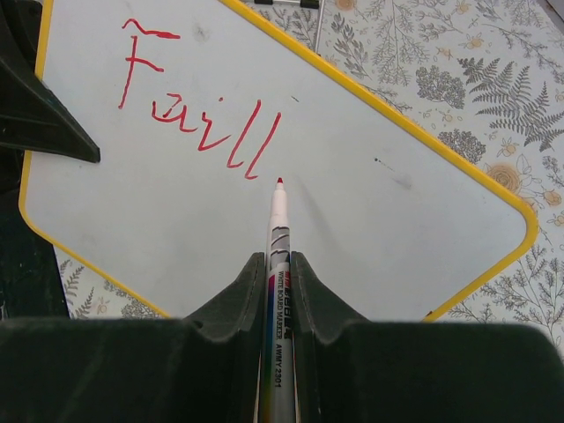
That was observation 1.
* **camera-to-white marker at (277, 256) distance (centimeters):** 13.8
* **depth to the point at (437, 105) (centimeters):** 43.3
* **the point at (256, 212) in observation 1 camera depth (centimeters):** 25.9
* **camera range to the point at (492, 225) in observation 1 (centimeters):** 21.9
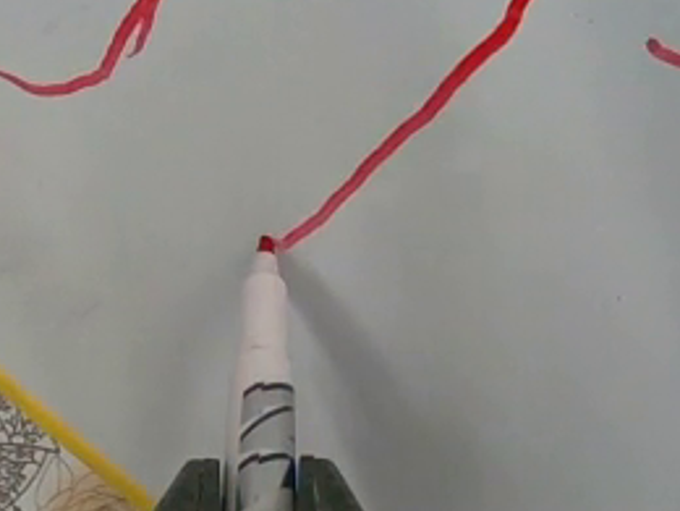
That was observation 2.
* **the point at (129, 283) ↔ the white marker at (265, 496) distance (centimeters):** 7.9
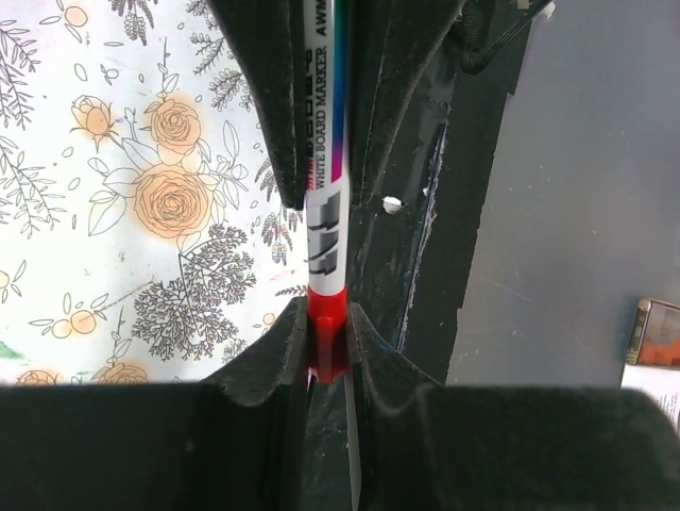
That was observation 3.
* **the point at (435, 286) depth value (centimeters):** 32.4
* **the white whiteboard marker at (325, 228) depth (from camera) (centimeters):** 9.9
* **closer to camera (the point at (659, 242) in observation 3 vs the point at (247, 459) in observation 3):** point at (247, 459) in observation 3
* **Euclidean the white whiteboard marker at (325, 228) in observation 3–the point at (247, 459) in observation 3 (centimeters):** 5.7
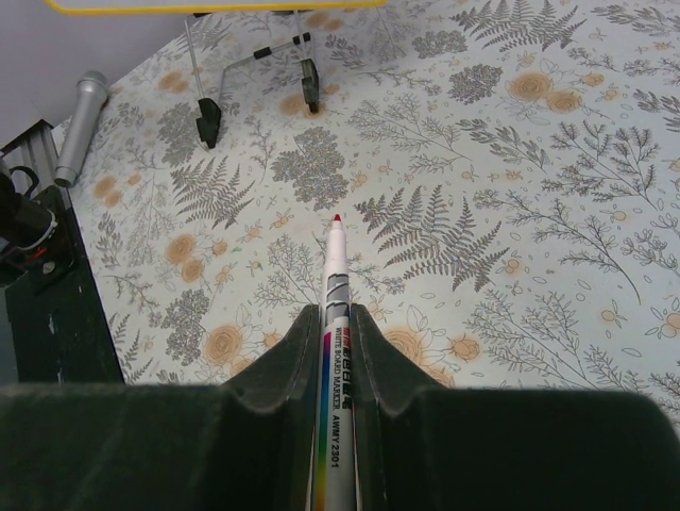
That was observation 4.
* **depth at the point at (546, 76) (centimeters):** 43.4
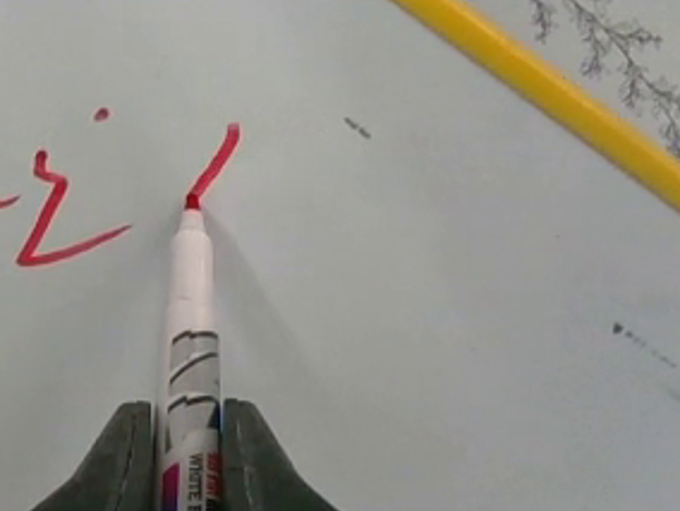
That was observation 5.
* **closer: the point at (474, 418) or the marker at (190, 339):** marker at (190, 339)
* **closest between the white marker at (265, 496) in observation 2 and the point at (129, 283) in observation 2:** white marker at (265, 496) in observation 2
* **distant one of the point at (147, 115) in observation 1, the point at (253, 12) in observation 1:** point at (147, 115) in observation 1
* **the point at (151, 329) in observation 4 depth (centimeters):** 44.6
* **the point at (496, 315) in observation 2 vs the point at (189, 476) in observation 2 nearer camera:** point at (189, 476) in observation 2
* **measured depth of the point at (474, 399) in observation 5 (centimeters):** 18.9
